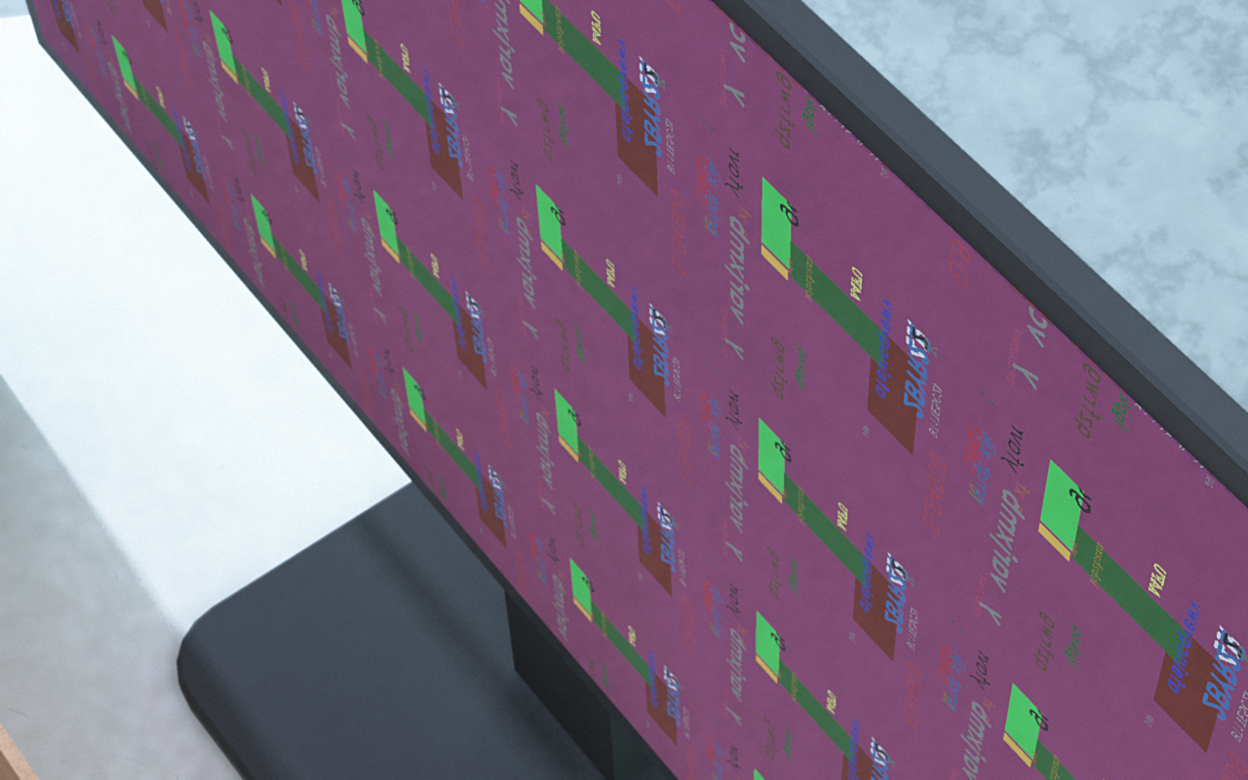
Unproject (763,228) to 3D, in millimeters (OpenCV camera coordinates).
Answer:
(27, -31, 542)

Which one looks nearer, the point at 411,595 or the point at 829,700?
the point at 829,700

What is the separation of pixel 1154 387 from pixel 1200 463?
14 mm

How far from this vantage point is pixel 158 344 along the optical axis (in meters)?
1.01

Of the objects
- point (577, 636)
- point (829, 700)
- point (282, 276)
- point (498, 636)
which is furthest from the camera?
point (498, 636)

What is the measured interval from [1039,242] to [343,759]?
1.606 feet

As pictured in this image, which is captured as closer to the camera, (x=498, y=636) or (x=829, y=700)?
(x=829, y=700)

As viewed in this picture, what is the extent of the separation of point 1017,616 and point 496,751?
39.1 centimetres

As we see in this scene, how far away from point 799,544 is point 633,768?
29.3 centimetres

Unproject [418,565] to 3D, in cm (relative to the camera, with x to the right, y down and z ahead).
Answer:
(-6.9, 5.9, 94.6)

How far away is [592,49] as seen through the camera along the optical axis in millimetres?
566

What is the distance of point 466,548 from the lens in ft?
3.11

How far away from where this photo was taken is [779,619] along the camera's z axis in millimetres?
652

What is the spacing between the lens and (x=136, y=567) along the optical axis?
3.151 ft

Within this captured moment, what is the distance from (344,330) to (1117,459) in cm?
40.1

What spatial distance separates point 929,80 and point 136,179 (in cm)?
91.5

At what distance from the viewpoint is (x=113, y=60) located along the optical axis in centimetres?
89.5

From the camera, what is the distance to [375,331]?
807 millimetres

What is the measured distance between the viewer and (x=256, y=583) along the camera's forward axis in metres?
0.94

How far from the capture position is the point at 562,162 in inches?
24.13

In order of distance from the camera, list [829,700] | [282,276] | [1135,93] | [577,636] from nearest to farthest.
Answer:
[829,700] < [577,636] < [282,276] < [1135,93]

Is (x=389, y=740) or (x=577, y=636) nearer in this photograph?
(x=577, y=636)

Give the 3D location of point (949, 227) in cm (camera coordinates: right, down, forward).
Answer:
(5.5, -2.7, 47.8)
